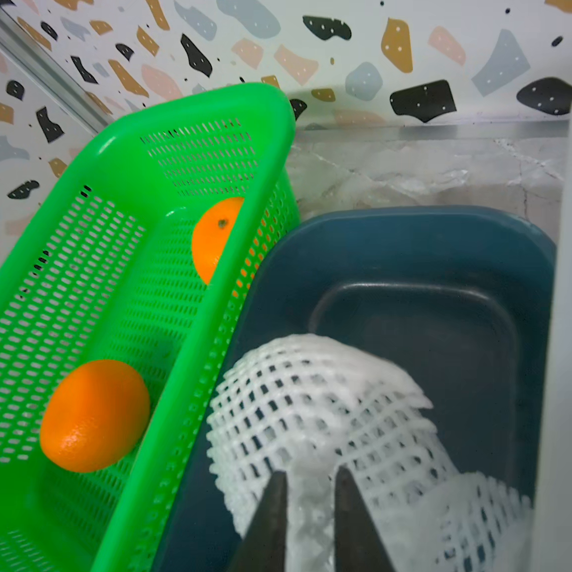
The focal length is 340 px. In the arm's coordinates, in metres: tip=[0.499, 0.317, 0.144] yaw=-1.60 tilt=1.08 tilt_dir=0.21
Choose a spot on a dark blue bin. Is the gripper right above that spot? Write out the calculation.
Dark blue bin: at (409, 243)
Spot straight below the gripper: (330, 492)
Offset right in the image ~ 0.033 m
Offset up in the image ~ 0.123 m
Image right, in the arm's axes = (cos(yaw), sin(yaw)) = (cos(-1.60), sin(-1.60)) = (-0.029, -1.000)
Image up, in the arm's axes = (-sin(yaw), cos(yaw)) = (1.000, -0.029)
Move = offset right * image right + offset up * image up = 0.033 * (-0.029, -1.000) + 0.123 * (1.000, -0.029) = (0.122, -0.037) m
New position = tip + move = (0.499, 0.317) + (0.122, -0.037) = (0.621, 0.280) m
Length of the move = sqrt(0.122**2 + (-0.037)**2) = 0.127 m
Lined up (within 0.02 m)? 0.127 >= 0.02, so no
